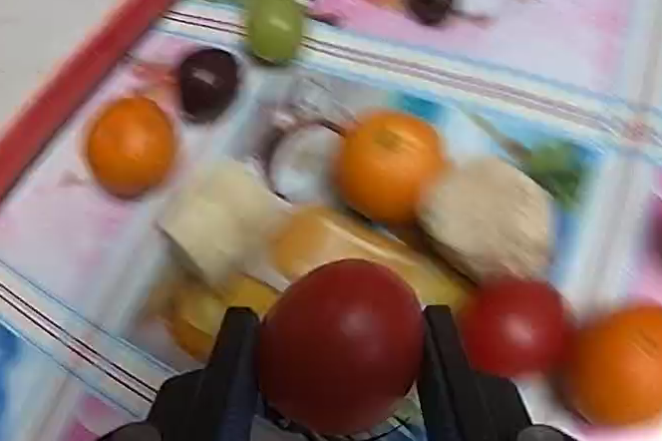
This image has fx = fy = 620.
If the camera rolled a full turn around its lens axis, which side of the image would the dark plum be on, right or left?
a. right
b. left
b.
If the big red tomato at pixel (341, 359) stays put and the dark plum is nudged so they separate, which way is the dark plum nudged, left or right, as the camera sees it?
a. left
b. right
a.
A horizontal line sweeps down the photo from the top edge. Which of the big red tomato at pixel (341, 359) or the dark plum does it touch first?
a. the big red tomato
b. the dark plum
b.
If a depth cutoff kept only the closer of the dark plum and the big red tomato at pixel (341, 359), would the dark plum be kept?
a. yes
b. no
b.
